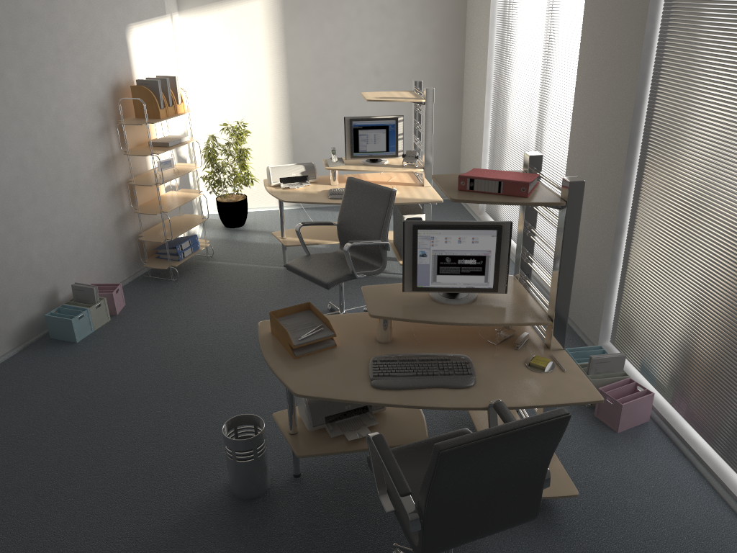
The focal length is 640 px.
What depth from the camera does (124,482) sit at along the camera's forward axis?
3335mm

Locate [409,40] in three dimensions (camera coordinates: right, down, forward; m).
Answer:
(0.45, -2.54, 6.87)

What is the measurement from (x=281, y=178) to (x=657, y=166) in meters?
3.20

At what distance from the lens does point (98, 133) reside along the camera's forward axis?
201 inches

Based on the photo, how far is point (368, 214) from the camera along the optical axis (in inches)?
180

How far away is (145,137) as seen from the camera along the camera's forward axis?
5535 millimetres

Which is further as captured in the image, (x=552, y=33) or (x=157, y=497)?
(x=552, y=33)

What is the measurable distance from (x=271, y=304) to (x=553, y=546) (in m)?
2.97

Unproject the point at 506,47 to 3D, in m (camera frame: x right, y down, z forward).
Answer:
(1.27, -2.12, 5.90)

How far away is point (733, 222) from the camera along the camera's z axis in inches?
121

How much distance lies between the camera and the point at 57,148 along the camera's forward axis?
473 centimetres

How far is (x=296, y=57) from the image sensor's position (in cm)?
677

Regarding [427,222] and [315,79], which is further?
[315,79]

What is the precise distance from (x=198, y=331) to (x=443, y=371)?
2.52 meters

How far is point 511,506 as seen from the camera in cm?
231

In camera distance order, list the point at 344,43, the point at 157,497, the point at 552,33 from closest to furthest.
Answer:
the point at 157,497
the point at 552,33
the point at 344,43

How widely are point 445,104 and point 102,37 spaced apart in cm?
368

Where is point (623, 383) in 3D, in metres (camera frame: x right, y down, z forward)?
(1.51, 0.63, 3.77)

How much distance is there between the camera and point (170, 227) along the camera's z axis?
5429 mm

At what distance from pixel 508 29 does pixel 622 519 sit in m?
4.43

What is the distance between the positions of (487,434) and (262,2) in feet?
18.9

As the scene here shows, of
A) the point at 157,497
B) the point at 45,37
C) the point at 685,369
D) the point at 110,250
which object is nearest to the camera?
the point at 157,497

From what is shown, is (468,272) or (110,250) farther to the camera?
(110,250)
